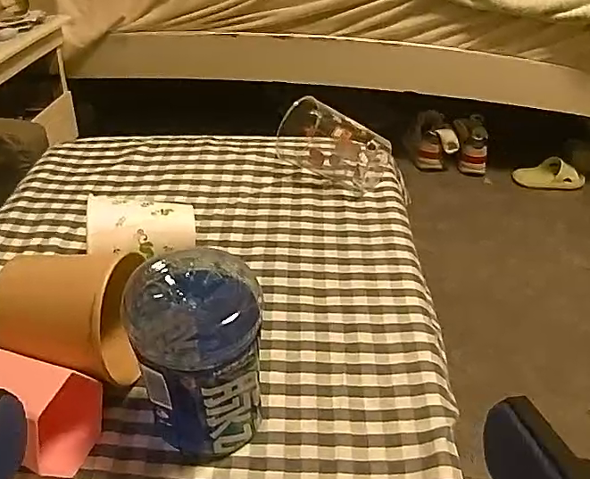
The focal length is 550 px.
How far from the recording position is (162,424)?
0.292m

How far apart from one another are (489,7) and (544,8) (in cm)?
15.0

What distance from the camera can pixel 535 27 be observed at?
4.200 feet

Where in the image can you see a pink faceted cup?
(65, 416)

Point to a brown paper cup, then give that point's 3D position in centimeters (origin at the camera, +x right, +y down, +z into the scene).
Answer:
(65, 315), at (-13.2, 4.4, 29.7)

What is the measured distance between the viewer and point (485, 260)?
1.273 m

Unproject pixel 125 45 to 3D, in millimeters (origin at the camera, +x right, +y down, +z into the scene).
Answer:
(-477, -556, 1446)

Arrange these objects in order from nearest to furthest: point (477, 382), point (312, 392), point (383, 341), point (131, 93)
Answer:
point (312, 392) < point (383, 341) < point (477, 382) < point (131, 93)

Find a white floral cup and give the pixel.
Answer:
[142, 221]

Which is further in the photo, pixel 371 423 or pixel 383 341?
pixel 383 341

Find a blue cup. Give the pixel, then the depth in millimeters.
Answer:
(201, 351), 254 millimeters

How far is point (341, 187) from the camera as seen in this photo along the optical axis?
0.539m

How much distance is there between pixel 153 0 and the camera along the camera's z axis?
4.564 feet

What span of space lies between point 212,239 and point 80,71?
127.9cm

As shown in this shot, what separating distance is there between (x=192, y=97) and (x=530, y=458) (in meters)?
1.807

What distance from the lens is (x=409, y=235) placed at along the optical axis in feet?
1.590

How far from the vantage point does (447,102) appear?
5.292 ft

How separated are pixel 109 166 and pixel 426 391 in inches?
15.81

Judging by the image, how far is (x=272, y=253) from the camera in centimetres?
45.6

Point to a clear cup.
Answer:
(334, 154)

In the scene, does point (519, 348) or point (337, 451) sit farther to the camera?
point (519, 348)

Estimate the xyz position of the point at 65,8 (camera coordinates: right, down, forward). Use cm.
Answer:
(-66.0, -67.7, 140.3)
